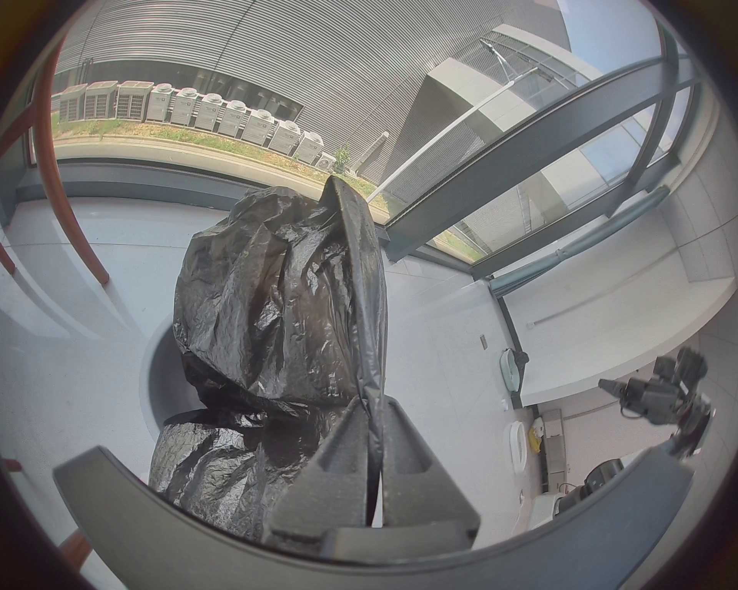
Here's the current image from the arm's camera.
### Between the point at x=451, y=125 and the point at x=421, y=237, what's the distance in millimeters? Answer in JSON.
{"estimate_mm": 441}

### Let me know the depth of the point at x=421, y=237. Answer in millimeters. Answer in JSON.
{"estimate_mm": 811}

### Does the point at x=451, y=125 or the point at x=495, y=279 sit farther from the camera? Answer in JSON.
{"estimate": "point at x=495, y=279"}

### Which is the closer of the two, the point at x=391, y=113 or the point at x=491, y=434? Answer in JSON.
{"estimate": "point at x=391, y=113"}

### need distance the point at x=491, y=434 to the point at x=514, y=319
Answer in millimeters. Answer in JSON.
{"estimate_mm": 2042}

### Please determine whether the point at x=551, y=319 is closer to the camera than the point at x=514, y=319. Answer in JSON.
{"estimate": true}

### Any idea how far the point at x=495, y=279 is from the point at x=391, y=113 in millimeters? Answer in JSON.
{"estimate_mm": 2630}

